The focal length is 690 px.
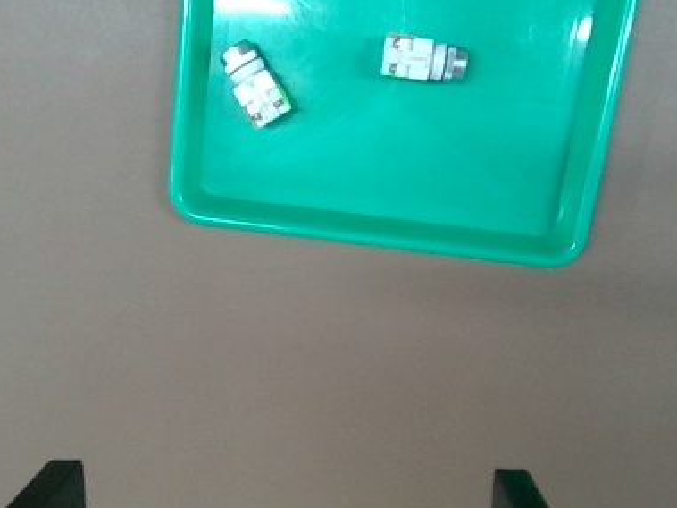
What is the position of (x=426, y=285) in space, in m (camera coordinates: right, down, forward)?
(0.075, 0.027, 0.595)

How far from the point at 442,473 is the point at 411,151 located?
299 mm

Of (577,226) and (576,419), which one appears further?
(576,419)

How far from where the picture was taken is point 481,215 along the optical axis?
577 millimetres

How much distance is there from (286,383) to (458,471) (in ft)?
0.589

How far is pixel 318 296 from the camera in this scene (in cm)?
59.9

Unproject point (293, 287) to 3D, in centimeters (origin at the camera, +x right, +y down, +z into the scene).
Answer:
(-3.9, 2.8, 59.8)

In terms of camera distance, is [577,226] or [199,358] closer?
[577,226]

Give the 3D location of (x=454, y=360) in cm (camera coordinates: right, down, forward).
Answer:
(10.2, 9.4, 61.3)

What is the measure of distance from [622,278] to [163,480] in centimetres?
45.3

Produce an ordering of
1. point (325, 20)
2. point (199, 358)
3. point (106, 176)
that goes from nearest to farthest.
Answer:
point (325, 20)
point (106, 176)
point (199, 358)

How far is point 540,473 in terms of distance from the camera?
641 mm

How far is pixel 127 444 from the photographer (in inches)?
25.18

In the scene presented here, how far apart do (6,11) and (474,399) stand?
0.508 metres

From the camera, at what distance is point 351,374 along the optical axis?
2.028 ft

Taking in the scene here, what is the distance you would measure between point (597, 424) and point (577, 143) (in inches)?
10.13

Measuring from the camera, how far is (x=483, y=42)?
0.541 meters

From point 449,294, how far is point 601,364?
0.151m

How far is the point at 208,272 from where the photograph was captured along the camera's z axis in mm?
595

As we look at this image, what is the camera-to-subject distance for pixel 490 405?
2.045ft

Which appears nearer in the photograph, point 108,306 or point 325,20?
point 325,20

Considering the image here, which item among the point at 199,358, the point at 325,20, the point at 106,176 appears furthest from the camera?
the point at 199,358

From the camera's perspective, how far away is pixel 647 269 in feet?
1.931
